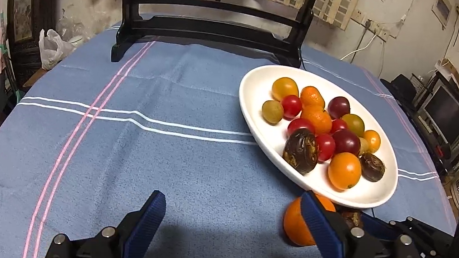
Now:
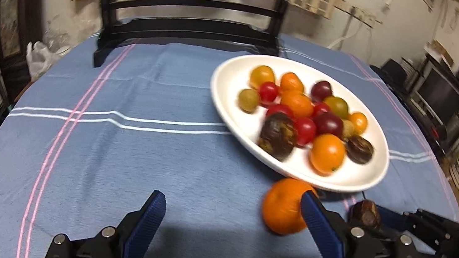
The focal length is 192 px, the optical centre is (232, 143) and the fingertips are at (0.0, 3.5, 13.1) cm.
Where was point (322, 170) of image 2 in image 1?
[339, 187]
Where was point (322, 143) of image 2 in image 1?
[340, 160]
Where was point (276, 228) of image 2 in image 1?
[296, 240]
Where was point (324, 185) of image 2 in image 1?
[341, 201]
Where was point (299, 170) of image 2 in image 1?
[318, 185]
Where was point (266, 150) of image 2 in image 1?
[291, 164]
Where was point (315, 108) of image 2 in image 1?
[333, 124]
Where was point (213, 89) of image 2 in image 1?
[240, 98]
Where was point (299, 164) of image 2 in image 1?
[318, 179]
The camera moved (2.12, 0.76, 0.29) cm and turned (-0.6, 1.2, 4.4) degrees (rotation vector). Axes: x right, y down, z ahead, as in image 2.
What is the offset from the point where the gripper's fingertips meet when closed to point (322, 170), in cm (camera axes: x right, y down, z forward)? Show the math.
In image 1: (339, 187)
Lens distortion: too large to triangulate
Depth by eye ≈ 16.9 cm
Right of the camera ≈ 8.7 cm
Down from the camera ≈ 2.7 cm
Offset = (right, down, depth) − fingertips = (8.7, 2.7, 16.9) − (0.0, 3.5, 13.1) = (8.7, -0.8, 3.8) cm
Is that point where the fingertips would close? no
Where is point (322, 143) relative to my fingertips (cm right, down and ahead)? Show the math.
In image 1: (340, 160)
Lens distortion: too large to triangulate
Depth by eye ≈ 16.8 cm
Right of the camera ≈ 8.5 cm
Down from the camera ≈ 0.0 cm
Offset = (right, down, depth) − fingertips = (8.5, 0.0, 16.8) − (0.0, 3.5, 13.1) = (8.5, -3.5, 3.7) cm
Is that point where the fingertips would close? no
